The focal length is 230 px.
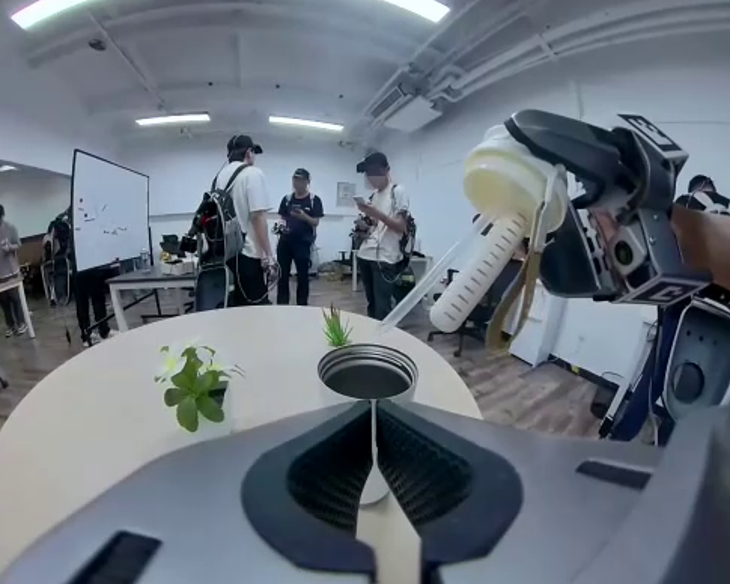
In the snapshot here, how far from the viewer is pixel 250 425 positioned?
0.295 meters

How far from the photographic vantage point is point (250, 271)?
1.320 meters

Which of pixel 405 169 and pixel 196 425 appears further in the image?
pixel 405 169

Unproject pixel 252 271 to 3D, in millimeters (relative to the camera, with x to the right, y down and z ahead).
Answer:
(-698, -126, 1325)

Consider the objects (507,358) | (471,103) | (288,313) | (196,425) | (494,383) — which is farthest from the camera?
(471,103)

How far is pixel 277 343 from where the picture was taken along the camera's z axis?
1.834 feet

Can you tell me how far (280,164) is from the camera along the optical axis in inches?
162.74

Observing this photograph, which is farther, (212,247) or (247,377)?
(212,247)

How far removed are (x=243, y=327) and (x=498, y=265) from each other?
69.7cm

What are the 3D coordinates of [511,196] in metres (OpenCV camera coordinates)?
(0.103, -0.068, 0.137)

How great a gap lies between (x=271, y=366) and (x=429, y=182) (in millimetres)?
3705

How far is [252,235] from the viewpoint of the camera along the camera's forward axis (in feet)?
4.176

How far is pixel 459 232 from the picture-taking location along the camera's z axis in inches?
114.73

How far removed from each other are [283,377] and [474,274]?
1.328ft

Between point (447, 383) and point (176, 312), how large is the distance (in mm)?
3096

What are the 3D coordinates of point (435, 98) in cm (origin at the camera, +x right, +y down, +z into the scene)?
(93.1, -261.2, 243.0)

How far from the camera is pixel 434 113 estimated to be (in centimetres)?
275.4

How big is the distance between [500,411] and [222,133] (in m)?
5.857

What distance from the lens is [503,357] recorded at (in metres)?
1.928

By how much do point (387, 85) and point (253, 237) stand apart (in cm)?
296.8

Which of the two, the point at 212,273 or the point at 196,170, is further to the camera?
the point at 196,170

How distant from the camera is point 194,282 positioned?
1316 millimetres

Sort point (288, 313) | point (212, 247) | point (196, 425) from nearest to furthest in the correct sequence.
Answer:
point (196, 425)
point (288, 313)
point (212, 247)
